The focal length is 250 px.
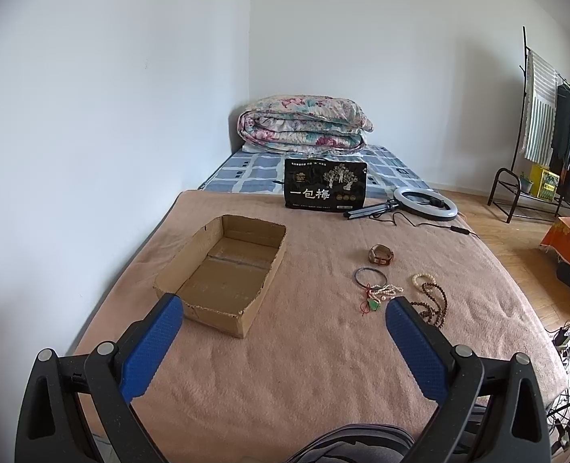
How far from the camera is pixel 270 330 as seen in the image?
14.88 inches

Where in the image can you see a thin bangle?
(370, 276)

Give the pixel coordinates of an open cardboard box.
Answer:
[223,272]

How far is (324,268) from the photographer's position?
0.512 metres

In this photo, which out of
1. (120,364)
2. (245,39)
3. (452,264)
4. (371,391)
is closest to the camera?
(120,364)

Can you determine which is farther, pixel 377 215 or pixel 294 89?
pixel 294 89

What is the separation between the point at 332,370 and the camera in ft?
1.036

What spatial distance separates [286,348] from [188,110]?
79.3 centimetres

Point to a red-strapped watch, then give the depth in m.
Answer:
[381,254], 0.550 m

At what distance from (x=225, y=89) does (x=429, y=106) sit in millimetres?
1522

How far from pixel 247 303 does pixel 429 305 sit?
13.58 inches

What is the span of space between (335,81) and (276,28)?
584mm

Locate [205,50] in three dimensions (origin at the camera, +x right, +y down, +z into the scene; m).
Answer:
(-0.320, -0.729, 0.766)

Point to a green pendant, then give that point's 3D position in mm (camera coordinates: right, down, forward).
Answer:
(373, 304), at (163, 135, 421)

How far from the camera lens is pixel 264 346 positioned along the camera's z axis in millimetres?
352

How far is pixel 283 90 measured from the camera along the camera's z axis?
156.9 cm

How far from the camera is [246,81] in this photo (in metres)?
1.493

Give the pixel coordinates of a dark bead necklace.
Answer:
(432,303)

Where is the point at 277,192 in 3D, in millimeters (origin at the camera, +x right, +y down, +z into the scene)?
(-25, -136, 851)

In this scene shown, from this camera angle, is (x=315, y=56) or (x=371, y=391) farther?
(x=315, y=56)

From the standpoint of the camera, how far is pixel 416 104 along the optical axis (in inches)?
60.13

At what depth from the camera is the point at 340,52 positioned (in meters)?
1.389
